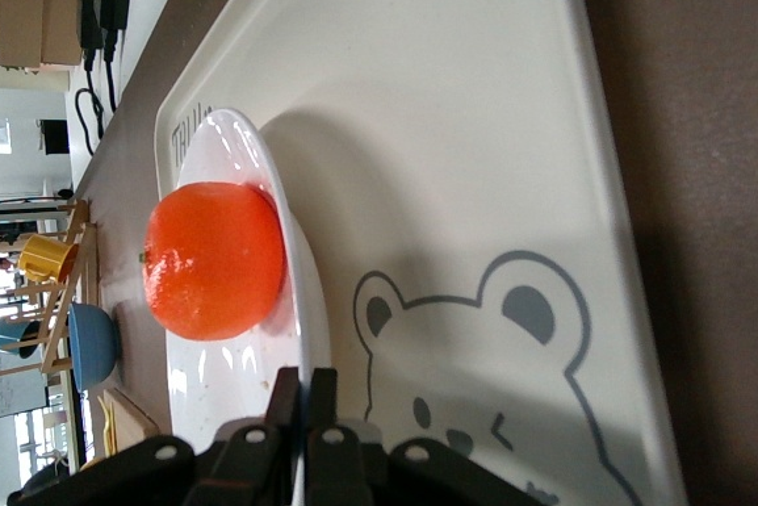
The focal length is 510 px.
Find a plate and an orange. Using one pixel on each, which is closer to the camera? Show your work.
Plate: at (222, 380), depth ≈ 29.9 cm
Orange: at (213, 242), depth ≈ 21.5 cm
Compare the depths: 21.5 < 29.9
Closer to the camera: orange
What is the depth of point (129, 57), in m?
0.589
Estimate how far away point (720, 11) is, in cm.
9.8
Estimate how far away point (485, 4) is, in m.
0.143
